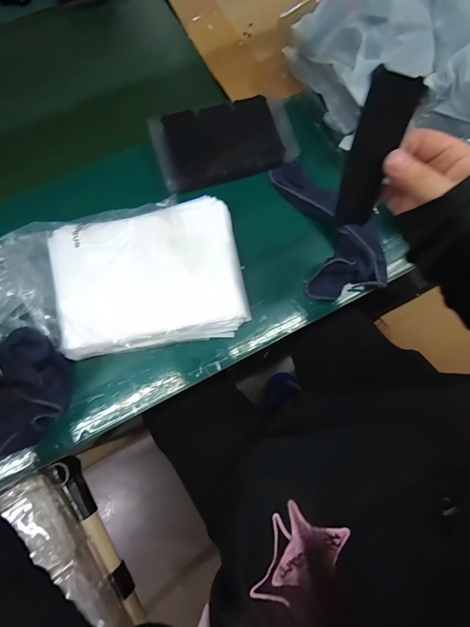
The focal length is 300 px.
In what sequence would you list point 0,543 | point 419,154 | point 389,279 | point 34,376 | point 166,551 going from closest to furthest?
1. point 419,154
2. point 0,543
3. point 34,376
4. point 389,279
5. point 166,551

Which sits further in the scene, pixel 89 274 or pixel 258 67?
pixel 258 67

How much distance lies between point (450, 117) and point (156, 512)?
4.056 ft

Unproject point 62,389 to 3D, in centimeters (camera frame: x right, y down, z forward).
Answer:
(-20.6, 9.0, 36.2)

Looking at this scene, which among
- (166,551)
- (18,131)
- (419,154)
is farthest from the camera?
(166,551)

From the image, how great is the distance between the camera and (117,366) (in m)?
0.38

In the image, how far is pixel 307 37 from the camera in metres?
0.39

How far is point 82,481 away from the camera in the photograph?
40.4 centimetres

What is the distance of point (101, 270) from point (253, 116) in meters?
0.30

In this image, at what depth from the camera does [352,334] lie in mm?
518

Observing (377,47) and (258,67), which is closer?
(377,47)

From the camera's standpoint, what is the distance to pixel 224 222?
389 mm

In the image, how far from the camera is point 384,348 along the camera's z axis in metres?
0.51

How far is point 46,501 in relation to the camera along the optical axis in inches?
14.03

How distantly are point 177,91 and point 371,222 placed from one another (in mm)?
380

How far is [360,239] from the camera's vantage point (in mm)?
395

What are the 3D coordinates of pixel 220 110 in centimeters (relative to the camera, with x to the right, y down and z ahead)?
(-2.1, -28.7, 42.9)

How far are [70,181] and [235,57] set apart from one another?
337 millimetres

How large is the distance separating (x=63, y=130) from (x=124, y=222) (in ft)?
0.85

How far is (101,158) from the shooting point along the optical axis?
51.5 cm

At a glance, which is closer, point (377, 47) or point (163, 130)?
point (377, 47)

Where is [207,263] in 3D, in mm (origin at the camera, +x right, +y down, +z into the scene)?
(-33, -61, 372)

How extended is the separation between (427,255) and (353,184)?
96 mm
